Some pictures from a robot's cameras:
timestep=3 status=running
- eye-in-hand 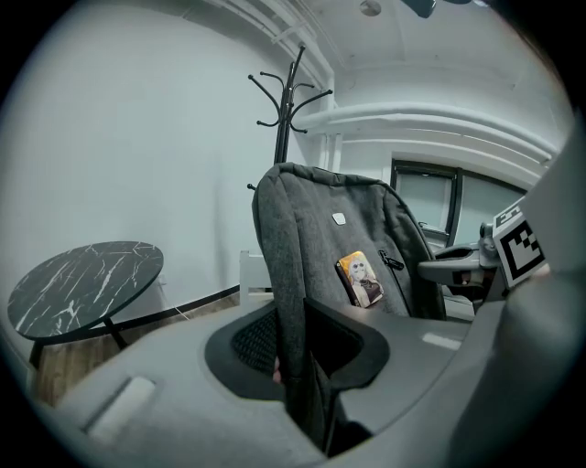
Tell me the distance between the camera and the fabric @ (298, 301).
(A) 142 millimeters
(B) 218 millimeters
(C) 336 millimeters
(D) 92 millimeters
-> D
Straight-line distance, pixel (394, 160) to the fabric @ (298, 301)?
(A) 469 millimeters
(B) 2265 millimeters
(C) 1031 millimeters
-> B
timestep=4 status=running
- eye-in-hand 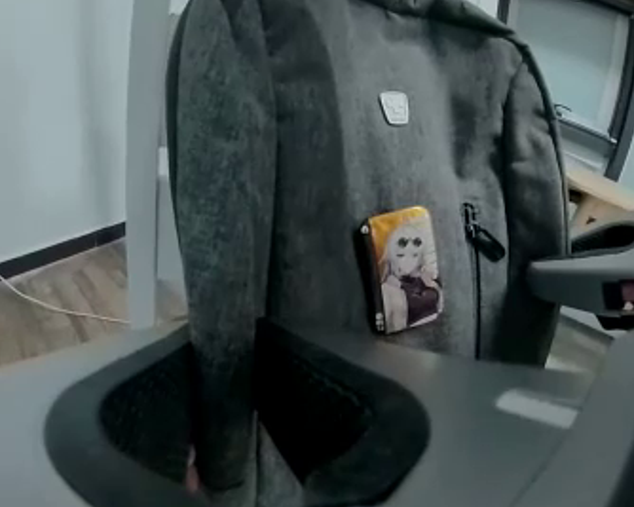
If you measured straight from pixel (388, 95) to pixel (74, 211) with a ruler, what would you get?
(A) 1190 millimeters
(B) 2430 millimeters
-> A
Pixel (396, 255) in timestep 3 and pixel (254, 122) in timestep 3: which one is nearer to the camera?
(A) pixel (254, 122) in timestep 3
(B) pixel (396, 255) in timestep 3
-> B
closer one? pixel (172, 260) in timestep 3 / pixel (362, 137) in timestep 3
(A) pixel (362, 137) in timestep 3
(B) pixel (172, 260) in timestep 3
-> B
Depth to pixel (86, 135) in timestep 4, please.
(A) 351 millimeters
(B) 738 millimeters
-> B
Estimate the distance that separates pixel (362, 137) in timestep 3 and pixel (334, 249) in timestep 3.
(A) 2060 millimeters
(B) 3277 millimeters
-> A
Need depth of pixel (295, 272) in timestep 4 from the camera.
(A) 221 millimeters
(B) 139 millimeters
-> B
